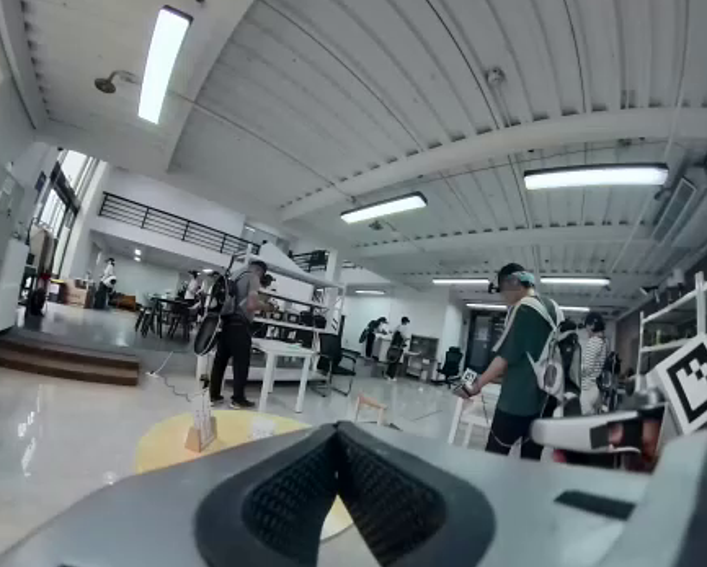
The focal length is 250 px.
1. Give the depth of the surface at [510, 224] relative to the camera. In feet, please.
10.6
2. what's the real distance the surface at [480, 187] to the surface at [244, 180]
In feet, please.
10.2
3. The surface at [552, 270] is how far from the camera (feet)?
13.9
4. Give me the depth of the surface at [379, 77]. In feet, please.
5.2
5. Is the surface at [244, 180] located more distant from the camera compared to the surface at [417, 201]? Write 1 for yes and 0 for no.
1
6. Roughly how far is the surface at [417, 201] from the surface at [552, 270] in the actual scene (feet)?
12.2
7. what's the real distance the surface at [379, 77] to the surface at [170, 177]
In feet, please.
10.0
